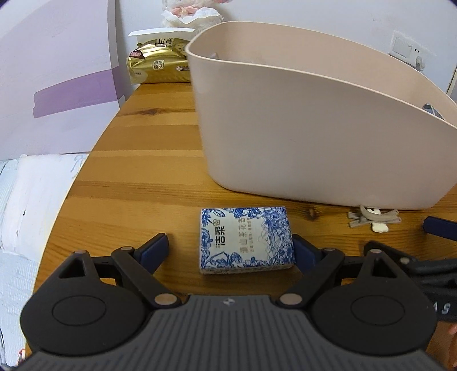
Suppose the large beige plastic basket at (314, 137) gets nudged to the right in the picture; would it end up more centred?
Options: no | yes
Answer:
no
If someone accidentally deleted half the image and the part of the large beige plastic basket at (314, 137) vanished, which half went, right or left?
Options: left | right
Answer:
right
